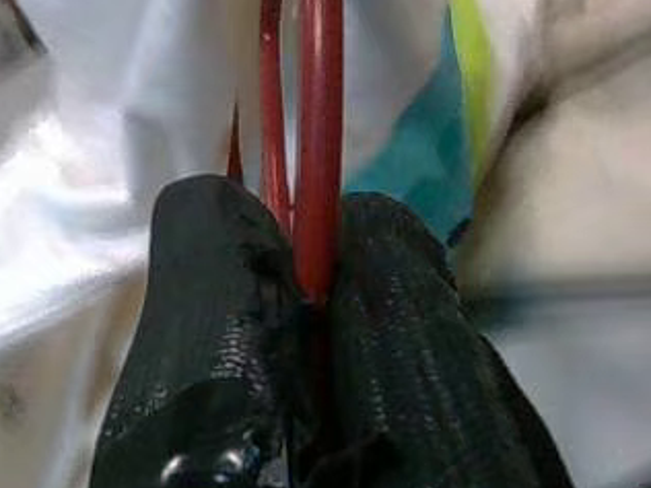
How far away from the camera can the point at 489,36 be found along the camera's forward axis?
25.6cm

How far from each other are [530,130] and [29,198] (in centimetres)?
16.0

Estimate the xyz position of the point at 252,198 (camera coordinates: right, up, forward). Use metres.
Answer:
(-0.008, 0.005, 0.085)

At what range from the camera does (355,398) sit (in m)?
0.067

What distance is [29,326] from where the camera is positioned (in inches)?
8.22

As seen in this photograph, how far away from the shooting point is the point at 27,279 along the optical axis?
0.218 m

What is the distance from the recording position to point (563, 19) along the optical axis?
27.7 cm

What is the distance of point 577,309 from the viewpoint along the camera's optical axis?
0.244 m

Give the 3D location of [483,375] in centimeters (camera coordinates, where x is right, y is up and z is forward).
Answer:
(1.2, -1.0, 6.9)

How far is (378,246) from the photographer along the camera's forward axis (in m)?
0.082

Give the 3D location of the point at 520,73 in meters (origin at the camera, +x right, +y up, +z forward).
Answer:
(0.057, 0.051, 0.255)

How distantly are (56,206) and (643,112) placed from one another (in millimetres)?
174

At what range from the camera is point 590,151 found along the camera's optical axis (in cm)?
26.3

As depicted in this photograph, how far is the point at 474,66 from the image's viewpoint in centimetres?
24.8
